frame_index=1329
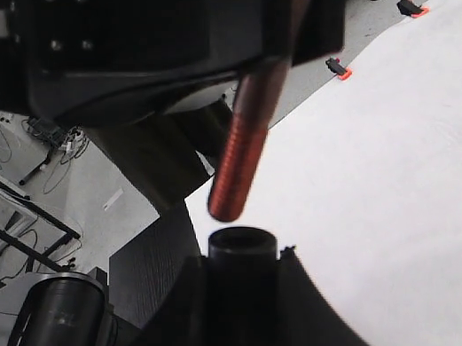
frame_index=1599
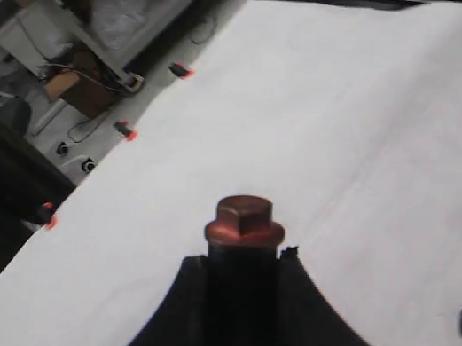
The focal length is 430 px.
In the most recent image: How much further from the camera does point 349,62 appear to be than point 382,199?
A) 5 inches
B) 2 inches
A) 5 inches
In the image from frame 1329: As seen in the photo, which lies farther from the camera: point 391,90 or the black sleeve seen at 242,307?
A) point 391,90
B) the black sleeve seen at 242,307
A) point 391,90
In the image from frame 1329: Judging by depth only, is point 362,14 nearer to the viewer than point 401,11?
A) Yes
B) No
B) No
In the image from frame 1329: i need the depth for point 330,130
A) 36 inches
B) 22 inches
B) 22 inches
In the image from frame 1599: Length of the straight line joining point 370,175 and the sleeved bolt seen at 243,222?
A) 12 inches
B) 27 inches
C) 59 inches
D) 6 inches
A) 12 inches
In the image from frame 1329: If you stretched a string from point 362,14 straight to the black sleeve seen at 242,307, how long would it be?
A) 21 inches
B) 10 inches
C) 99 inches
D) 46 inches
C) 99 inches
